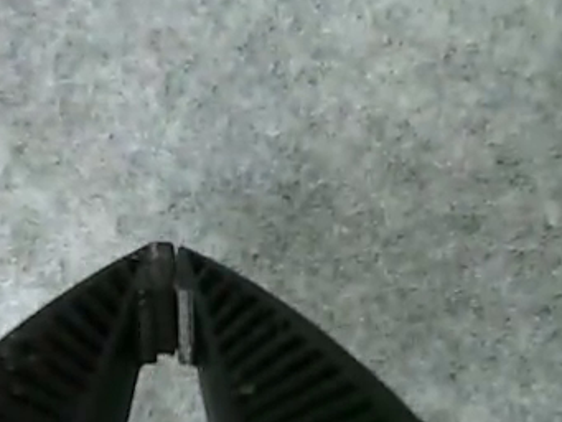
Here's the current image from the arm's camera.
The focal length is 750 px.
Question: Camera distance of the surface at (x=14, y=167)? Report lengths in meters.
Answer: The depth is 0.135 m.

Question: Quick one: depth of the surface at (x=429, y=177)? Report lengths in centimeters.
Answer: Approximately 14.3 cm.

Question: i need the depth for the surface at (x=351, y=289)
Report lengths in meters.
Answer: 0.147 m from the camera.

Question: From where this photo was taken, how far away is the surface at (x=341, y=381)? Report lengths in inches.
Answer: About 3.9 in from the camera.

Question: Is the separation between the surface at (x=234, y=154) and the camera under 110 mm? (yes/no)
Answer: no

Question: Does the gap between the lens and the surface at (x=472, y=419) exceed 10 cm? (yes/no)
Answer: yes

